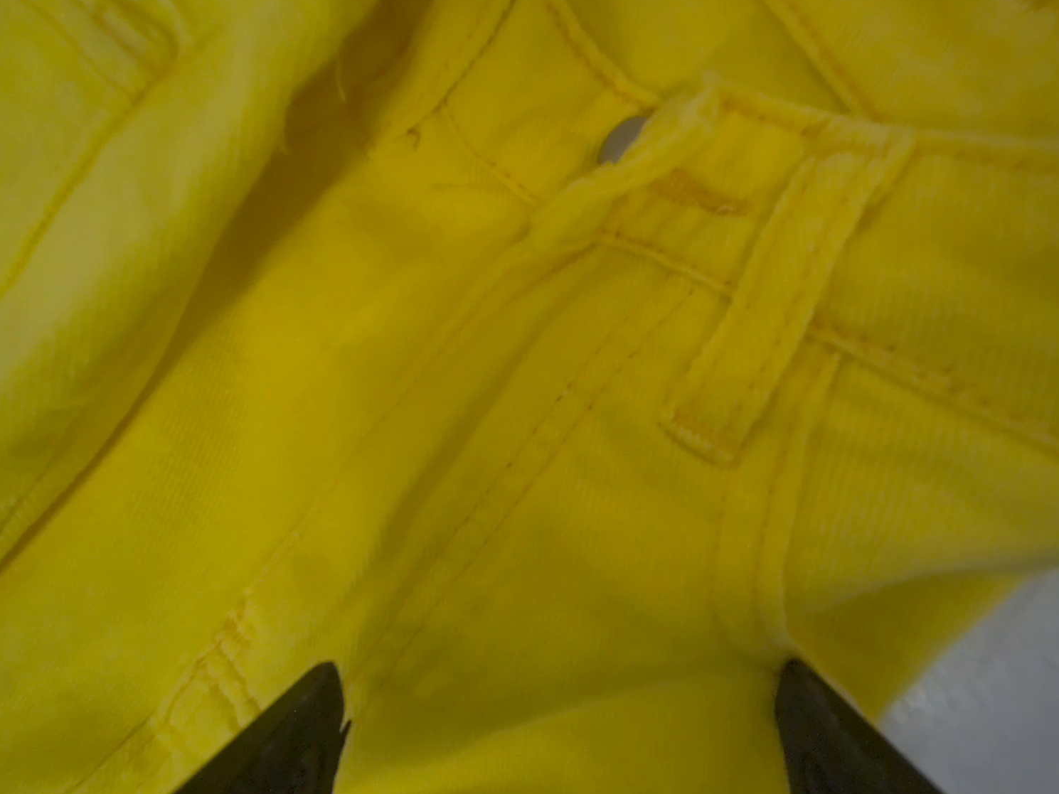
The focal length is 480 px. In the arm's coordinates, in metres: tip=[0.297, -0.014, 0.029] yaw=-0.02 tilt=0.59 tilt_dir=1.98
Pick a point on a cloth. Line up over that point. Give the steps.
Cloth: at (410, 397)
Going straight down, the gripper lands at: (552, 686)
Offset right in the image ≈ -0.032 m
Offset up in the image ≈ 0.054 m
Image right, in the arm's axes = (cos(yaw), sin(yaw)) = (cos(-0.02), sin(-0.02)) = (1.000, -0.020)
Image up, in the arm's axes = (-sin(yaw), cos(yaw)) = (0.020, 1.000)
Move = offset right × image right + offset up × image up = -0.032 × (1.000, -0.020) + 0.054 × (0.020, 1.000) = (-0.031, 0.055) m
New position = tip + move = (0.297, -0.014) + (-0.031, 0.055) = (0.266, 0.041) m
Distance to move = √((-0.031)² + 0.055²) = 0.063 m
Already lined up (within 0.02 m)? 0.063 ≥ 0.02, so no
